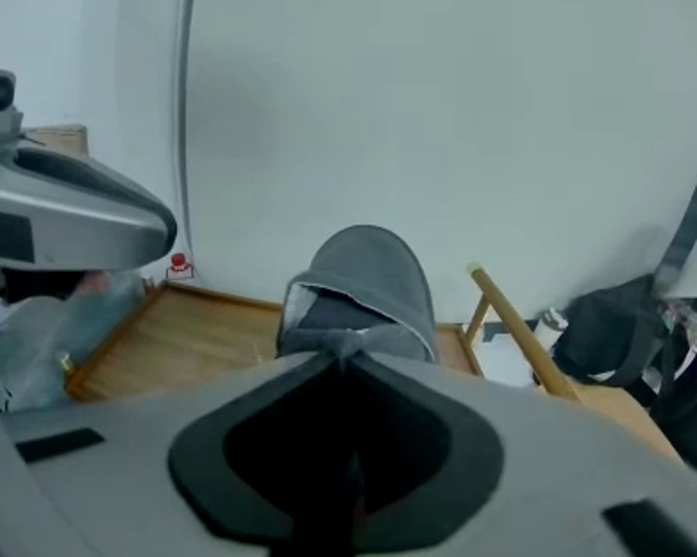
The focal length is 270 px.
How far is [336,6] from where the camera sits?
0.355 metres

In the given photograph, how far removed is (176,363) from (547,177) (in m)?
0.906

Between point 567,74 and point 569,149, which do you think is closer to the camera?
point 567,74

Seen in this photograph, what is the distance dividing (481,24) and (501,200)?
1.374ft

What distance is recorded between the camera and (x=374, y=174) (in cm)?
56.0

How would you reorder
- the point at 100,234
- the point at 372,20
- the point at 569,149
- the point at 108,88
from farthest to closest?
the point at 569,149 > the point at 372,20 > the point at 108,88 > the point at 100,234

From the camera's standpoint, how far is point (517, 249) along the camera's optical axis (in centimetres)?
69.0

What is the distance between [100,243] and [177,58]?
594 mm

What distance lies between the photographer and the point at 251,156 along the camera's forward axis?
1.714 feet

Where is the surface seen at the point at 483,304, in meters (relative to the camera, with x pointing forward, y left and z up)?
(0.497, -0.259, -0.057)

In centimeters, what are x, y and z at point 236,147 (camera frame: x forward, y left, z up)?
(50.9, 24.7, 28.0)

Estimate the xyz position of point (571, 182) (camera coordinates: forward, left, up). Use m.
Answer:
(0.578, -0.610, 0.229)

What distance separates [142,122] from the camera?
1.250ft

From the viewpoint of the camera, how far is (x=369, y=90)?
457mm

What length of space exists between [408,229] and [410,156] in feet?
0.589

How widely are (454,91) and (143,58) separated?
641mm

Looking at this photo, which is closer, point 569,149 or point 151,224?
point 151,224

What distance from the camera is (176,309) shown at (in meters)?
0.486

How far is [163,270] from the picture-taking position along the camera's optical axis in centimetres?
53.3

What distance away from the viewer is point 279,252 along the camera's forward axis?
0.657m

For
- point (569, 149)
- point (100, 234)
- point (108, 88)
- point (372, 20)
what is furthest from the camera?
point (569, 149)

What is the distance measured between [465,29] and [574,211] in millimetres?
580
